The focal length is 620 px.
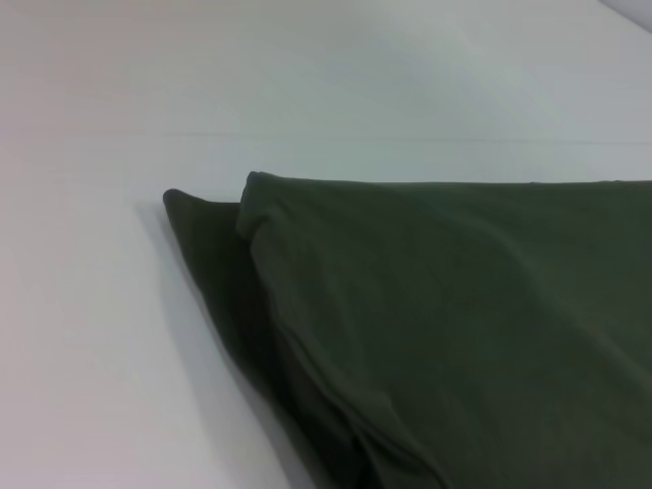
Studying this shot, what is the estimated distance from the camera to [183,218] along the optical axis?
313 mm

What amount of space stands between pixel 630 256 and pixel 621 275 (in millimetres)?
30

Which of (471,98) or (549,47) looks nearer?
(471,98)

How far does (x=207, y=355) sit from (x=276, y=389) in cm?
3.2

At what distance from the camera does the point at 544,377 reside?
286 millimetres

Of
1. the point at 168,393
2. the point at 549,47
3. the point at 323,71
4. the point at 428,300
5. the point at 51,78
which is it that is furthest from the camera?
the point at 549,47

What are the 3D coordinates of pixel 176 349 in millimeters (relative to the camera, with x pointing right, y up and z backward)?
(-57, -41, -251)

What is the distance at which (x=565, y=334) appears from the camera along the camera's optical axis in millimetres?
316

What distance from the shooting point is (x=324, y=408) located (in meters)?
0.24

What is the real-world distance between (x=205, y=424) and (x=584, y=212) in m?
0.32

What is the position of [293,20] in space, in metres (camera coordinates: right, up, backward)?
(-0.024, 0.211, -0.580)

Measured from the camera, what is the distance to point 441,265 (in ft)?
1.11

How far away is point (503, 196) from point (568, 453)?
0.21 meters

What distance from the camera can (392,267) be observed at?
326 millimetres

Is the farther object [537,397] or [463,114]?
[463,114]

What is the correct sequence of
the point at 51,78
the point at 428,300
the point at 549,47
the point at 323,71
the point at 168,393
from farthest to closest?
the point at 549,47 → the point at 323,71 → the point at 51,78 → the point at 428,300 → the point at 168,393

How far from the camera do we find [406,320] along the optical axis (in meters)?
0.30

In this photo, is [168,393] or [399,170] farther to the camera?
[399,170]

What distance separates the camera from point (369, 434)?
9.15 inches

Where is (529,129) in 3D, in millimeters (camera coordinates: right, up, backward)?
(179, 101, -533)

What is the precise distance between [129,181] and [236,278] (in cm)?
8.5

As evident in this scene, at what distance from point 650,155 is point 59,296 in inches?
20.44

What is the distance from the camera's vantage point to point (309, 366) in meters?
0.25
